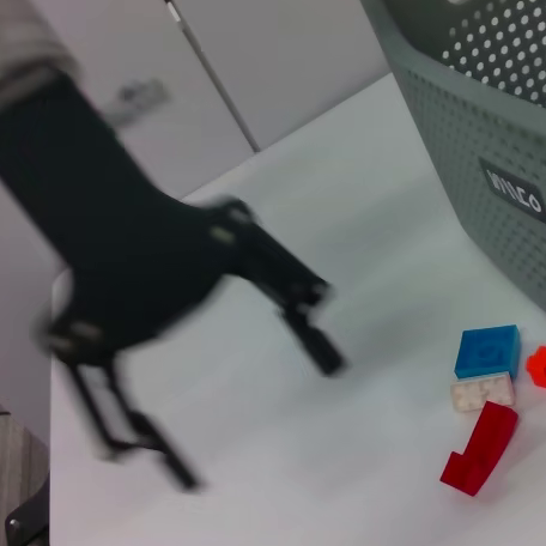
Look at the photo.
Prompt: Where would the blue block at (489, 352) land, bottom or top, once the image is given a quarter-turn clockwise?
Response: bottom

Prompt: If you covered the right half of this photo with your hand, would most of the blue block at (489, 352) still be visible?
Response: no

